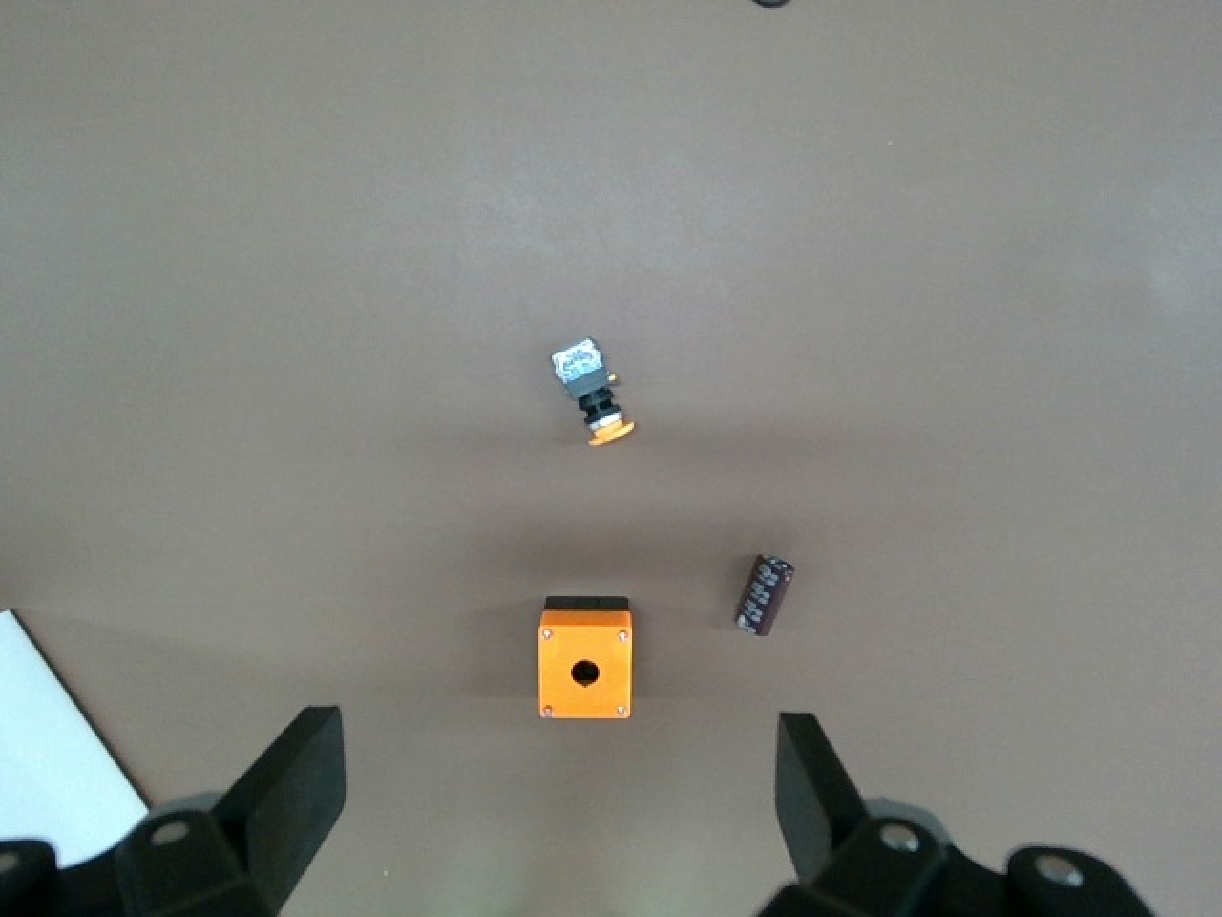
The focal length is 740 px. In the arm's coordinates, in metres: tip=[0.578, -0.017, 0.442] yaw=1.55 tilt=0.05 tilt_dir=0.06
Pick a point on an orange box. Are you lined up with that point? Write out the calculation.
Orange box: pixel (583, 629)
Spot straight below the gripper: (594, 443)
Error right in the image ≈ -0.010 m
Error up in the image ≈ -0.136 m
Image right, in the arm's axes = (cos(yaw), sin(yaw)) = (cos(1.55), sin(1.55)) = (0.021, 1.000)
Image up, in the arm's axes = (-sin(yaw), cos(yaw)) = (-1.000, 0.021)
Move = error right × image right + error up × image up = -0.010 × (0.021, 1.000) + (-0.136) × (-1.000, 0.021) = (0.136, -0.013) m
Goal = tip + move = (0.578, -0.017) + (0.136, -0.013) = (0.714, -0.030) m
Distance to move = √(0.136² + (-0.013)²) = 0.137 m
Lined up (within 0.02 m)? 0.137 ≥ 0.02, so no
